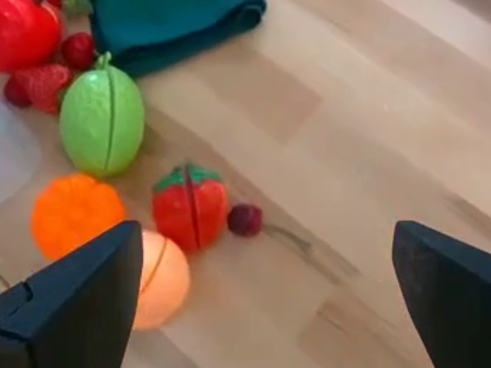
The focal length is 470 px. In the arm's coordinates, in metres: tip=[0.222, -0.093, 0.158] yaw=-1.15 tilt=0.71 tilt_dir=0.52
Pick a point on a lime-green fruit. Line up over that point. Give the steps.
Lime-green fruit: at (103, 103)
Spot straight below the gripper: (280, 294)
Offset right in the picture ≈ -0.099 m
Offset up in the picture ≈ 0.102 m
Picture right, in the arm's axes = (cos(yaw), sin(yaw)) = (cos(-1.15), sin(-1.15)) = (0.408, -0.913)
Picture up, in the arm's axes = (-sin(yaw), cos(yaw)) = (0.913, 0.408)
Move = offset right × picture right + offset up × picture up = -0.099 × (0.408, -0.913) + 0.102 × (0.913, 0.408) = (0.053, 0.132) m
New position = tip + move = (0.222, -0.093) + (0.053, 0.132) = (0.275, 0.039) m
Length of the move = √(0.053² + 0.132²) = 0.142 m
Already lined up (within 0.02 m)? 0.142 ≥ 0.02, so no
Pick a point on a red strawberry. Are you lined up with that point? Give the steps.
Red strawberry: at (46, 79)
Spot straight below the gripper: (280, 294)
Offset right in the picture ≈ -0.143 m
Offset up in the picture ≈ 0.128 m
Picture right, in the arm's axes = (cos(yaw), sin(yaw)) = (cos(-1.15), sin(-1.15)) = (0.408, -0.913)
Picture up, in the arm's axes = (-sin(yaw), cos(yaw)) = (0.913, 0.408)
Move = offset right × picture right + offset up × picture up = -0.143 × (0.408, -0.913) + 0.128 × (0.913, 0.408) = (0.059, 0.183) m
New position = tip + move = (0.222, -0.093) + (0.059, 0.183) = (0.281, 0.090) m
Length of the move = √(0.059² + 0.183²) = 0.192 m
Lined up (within 0.02 m)? 0.192 ≥ 0.02, so no
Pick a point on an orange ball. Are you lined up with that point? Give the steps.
Orange ball: at (78, 211)
Spot straight below the gripper: (280, 294)
Offset right in the picture ≈ -0.110 m
Offset up in the picture ≈ 0.041 m
Picture right, in the arm's axes = (cos(yaw), sin(yaw)) = (cos(-1.15), sin(-1.15)) = (0.408, -0.913)
Picture up, in the arm's axes = (-sin(yaw), cos(yaw)) = (0.913, 0.408)
Move = offset right × picture right + offset up × picture up = -0.110 × (0.408, -0.913) + 0.041 × (0.913, 0.408) = (-0.007, 0.117) m
New position = tip + move = (0.222, -0.093) + (-0.007, 0.117) = (0.215, 0.024) m
Length of the move = √((-0.007)² + 0.117²) = 0.117 m
Lined up (within 0.02 m)? 0.117 ≥ 0.02, so no
